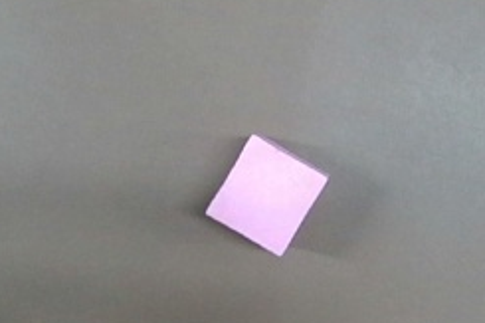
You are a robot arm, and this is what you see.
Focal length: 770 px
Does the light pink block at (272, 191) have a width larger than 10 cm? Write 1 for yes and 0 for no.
0
